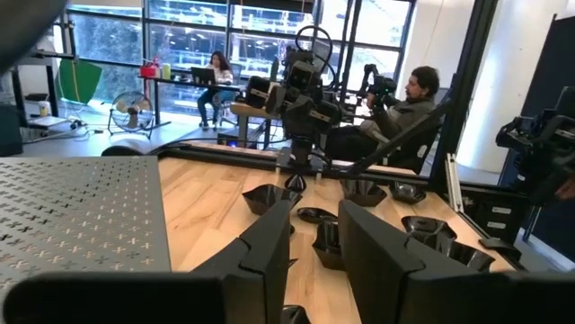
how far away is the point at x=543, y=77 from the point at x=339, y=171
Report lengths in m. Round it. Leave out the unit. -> 2.3
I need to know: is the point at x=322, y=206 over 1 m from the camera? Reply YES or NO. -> NO
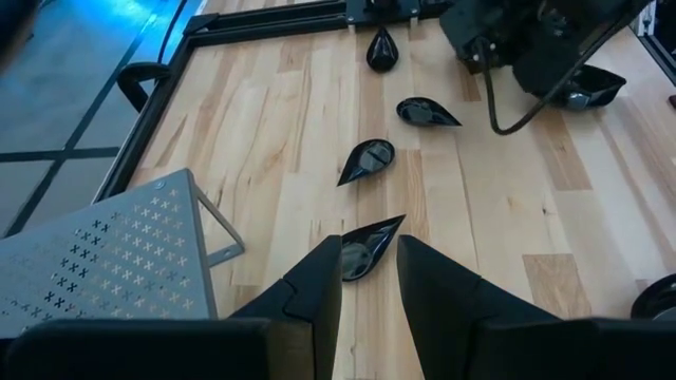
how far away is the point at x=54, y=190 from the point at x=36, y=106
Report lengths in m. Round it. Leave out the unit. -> 0.9
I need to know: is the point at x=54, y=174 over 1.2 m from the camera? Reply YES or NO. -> YES
